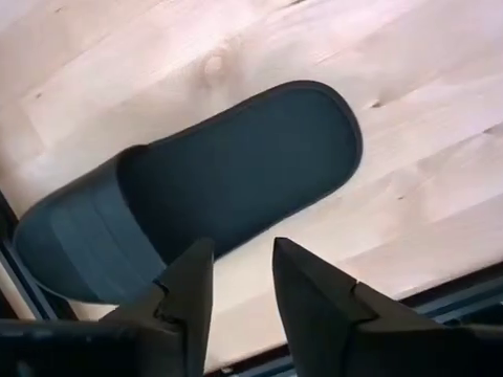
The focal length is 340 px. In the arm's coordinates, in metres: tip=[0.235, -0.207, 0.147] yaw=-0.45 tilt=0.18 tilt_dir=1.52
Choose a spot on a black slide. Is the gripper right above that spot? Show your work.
Black slide: pixel (214, 182)
Going straight down, the gripper lands at: (230, 186)
Error right in the image ~ -0.011 m
Error up in the image ~ 0.002 m
Image right, in the arm's axes = (cos(yaw), sin(yaw)) = (cos(-0.45), sin(-0.45)) = (0.900, -0.435)
Image up, in the arm's axes = (-sin(yaw), cos(yaw)) = (0.435, 0.900)
Move = error right * image right + error up * image up = -0.011 * (0.900, -0.435) + 0.002 * (0.435, 0.900) = (-0.009, 0.007) m
Target = tip + move = (0.235, -0.207) + (-0.009, 0.007) = (0.226, -0.200) m
Distance to move = sqrt((-0.009)**2 + 0.007**2) = 0.011 m
Lined up (within 0.02 m)? 0.011 < 0.02, so yes
